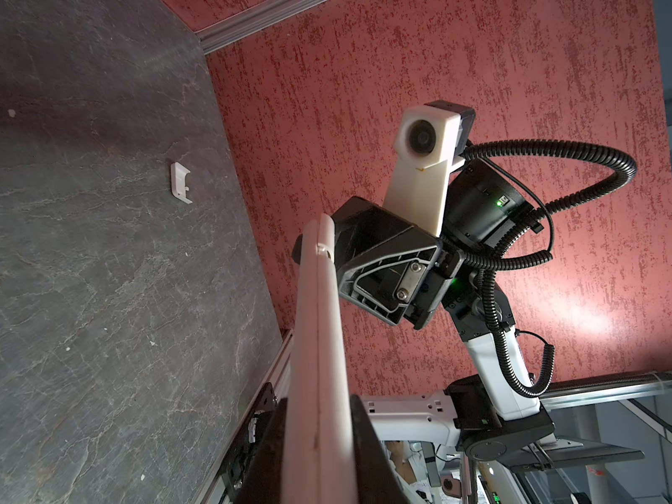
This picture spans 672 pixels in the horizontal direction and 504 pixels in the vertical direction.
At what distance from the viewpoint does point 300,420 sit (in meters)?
0.067

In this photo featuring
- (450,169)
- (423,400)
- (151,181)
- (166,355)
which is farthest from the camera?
(423,400)

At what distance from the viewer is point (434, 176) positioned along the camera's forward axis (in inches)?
7.91

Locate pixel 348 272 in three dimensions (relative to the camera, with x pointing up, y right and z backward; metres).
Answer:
(-0.011, 0.006, -0.162)

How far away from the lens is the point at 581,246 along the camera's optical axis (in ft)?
2.295

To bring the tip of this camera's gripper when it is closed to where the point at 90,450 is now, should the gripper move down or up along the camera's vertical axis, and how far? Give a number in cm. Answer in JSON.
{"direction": "down", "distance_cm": 11.5}

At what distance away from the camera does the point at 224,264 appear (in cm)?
52.9

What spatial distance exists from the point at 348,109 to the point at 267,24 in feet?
0.891

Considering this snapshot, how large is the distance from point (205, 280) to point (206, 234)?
3.31 inches

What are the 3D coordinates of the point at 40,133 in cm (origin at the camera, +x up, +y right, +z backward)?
(10.6, -28.3, -25.3)

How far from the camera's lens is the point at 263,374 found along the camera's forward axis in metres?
0.589

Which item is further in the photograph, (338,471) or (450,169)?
(450,169)

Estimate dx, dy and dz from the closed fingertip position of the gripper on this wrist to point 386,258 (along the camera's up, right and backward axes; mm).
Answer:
(47, 38, -86)

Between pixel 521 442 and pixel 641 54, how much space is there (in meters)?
0.764

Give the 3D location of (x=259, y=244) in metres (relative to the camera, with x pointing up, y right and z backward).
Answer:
(0.019, -0.212, -0.770)

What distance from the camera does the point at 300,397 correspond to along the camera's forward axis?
0.237 ft

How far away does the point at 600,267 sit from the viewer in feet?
2.309

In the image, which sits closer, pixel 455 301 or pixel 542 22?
pixel 455 301

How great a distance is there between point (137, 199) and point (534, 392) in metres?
0.548

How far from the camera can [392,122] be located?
68.9 cm

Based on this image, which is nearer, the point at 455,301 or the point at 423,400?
the point at 455,301

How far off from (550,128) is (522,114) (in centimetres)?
6.8

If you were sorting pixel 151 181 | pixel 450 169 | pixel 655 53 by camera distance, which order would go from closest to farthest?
pixel 450 169, pixel 151 181, pixel 655 53

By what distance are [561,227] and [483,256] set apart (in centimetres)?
58.0

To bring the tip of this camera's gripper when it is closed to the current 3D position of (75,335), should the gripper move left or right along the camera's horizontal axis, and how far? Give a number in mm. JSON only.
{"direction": "left", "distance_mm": 234}

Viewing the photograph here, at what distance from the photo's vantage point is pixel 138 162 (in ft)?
1.214

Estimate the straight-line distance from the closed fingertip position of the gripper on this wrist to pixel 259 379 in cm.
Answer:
52.8
